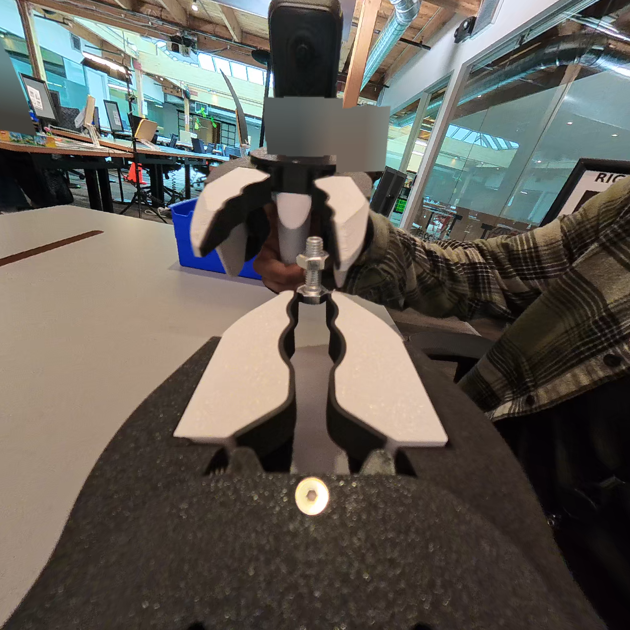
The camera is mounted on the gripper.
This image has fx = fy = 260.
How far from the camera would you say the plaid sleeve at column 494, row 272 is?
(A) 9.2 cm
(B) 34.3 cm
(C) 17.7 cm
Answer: B
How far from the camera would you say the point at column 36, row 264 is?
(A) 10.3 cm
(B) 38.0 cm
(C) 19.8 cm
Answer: B
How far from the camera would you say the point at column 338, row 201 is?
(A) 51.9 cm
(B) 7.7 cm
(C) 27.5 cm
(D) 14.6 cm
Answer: D
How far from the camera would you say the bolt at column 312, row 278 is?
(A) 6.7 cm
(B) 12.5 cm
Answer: B
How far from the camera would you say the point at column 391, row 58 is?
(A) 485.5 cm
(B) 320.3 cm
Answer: A
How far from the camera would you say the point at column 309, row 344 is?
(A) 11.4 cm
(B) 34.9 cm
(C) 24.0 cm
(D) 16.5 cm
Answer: B
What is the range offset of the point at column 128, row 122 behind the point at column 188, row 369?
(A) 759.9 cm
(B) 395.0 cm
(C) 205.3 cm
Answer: B
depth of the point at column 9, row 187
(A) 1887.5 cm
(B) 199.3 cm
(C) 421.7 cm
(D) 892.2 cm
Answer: B
